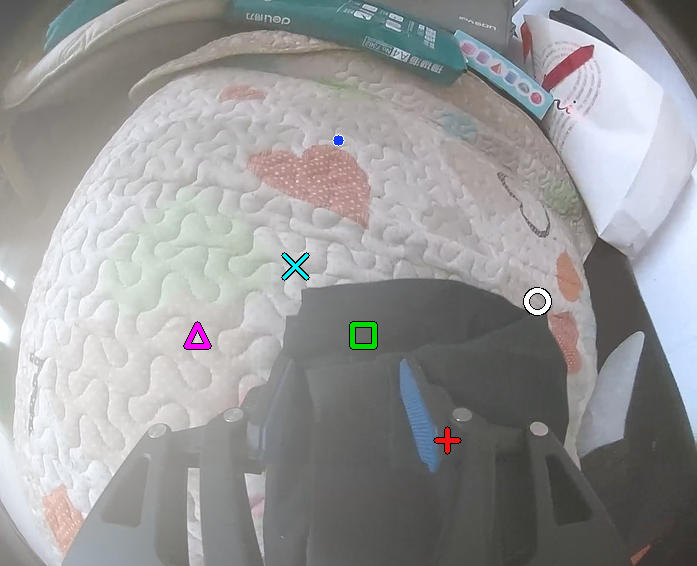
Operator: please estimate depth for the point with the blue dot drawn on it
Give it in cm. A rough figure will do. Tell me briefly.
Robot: Roughly 20 cm.
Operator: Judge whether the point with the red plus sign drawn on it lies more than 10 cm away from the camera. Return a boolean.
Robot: False
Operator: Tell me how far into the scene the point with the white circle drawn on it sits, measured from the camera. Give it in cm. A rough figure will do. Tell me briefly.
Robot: Around 22 cm.
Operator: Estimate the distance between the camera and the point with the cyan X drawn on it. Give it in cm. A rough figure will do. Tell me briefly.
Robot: It's roughly 15 cm from the lens.
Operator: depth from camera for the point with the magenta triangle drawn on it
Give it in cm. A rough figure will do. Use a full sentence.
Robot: The camera is 12 cm from the point with the magenta triangle drawn on it.
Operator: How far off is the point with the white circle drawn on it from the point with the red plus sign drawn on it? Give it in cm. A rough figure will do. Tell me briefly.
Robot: About 23 cm.
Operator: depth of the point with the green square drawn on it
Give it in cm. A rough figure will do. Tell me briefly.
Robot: About 13 cm.
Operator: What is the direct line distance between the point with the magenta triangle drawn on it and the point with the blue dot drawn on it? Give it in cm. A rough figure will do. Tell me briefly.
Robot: Close to 18 cm.
